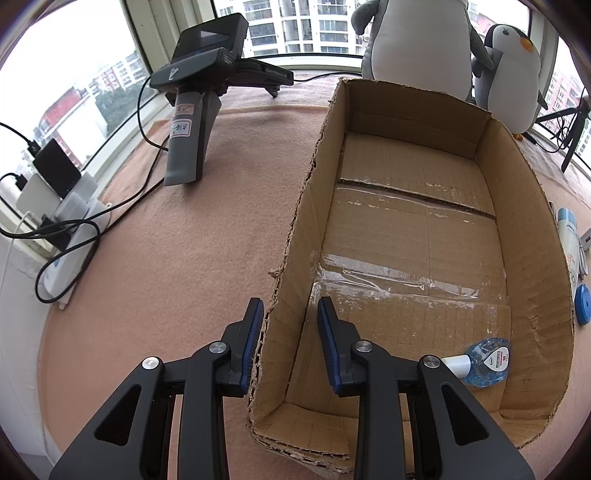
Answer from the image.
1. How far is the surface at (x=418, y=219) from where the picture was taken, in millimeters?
The surface at (x=418, y=219) sits about 153 mm away.
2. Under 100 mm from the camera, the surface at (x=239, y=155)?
no
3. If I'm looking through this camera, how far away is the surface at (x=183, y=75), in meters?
About 0.149 m from the camera.
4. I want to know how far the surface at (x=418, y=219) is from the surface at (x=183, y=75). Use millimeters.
It comes to 240 mm.
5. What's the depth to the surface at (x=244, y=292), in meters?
Roughly 0.146 m from the viewpoint.
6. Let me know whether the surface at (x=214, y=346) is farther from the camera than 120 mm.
no
